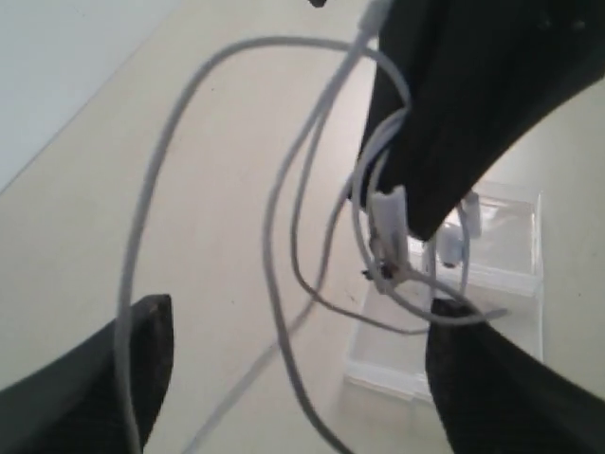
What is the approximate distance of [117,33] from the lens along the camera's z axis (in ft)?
1.951

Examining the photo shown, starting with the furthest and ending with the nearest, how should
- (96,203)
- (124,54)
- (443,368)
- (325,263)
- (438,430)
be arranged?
(124,54)
(96,203)
(325,263)
(438,430)
(443,368)

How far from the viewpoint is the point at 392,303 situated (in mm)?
326

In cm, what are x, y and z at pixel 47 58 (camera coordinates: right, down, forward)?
(-26.8, -17.8, 48.8)

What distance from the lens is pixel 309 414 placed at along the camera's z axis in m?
0.283

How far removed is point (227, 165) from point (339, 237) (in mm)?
145

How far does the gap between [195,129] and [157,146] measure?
0.044m

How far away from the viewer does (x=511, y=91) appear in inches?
3.98

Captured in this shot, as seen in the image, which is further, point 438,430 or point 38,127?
point 38,127

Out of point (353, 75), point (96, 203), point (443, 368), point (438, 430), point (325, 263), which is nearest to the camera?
point (443, 368)

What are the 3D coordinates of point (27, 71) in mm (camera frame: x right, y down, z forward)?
(-275, -156, 465)

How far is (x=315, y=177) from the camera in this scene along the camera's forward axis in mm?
426

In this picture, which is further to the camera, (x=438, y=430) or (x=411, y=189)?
(x=438, y=430)

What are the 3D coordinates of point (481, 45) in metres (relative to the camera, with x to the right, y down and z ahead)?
(0.038, -0.038, 0.098)

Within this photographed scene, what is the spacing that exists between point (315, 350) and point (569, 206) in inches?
9.25

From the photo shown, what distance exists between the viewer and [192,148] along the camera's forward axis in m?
0.475

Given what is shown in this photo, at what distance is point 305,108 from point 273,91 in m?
0.055

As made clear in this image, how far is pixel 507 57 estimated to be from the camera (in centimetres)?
9.7

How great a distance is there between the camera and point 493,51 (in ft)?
0.320

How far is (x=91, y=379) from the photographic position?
0.260 feet

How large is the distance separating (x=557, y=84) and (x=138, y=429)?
11.3 cm

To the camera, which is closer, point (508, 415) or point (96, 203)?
point (508, 415)

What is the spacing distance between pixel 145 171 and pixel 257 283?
0.186 m
